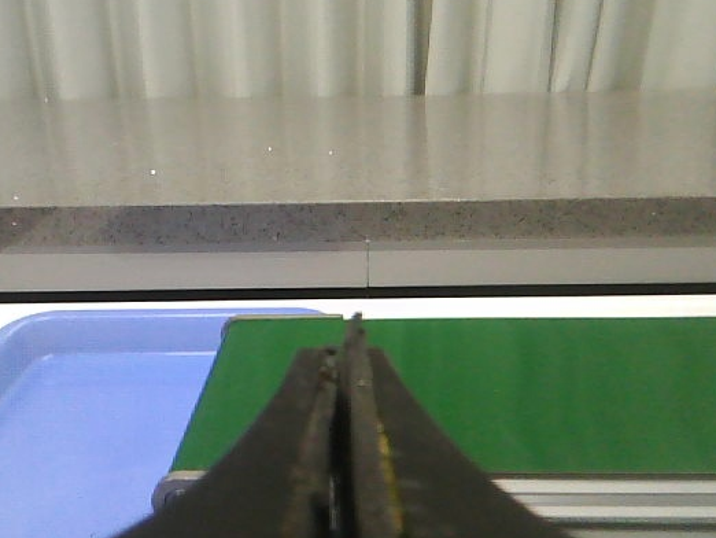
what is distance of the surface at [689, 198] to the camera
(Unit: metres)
0.593 m
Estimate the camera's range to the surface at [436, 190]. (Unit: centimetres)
62.3 cm
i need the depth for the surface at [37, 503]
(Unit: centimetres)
38.4 cm
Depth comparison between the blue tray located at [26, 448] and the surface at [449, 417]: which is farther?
the blue tray located at [26, 448]
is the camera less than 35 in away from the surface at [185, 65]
no
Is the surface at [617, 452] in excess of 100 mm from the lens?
yes
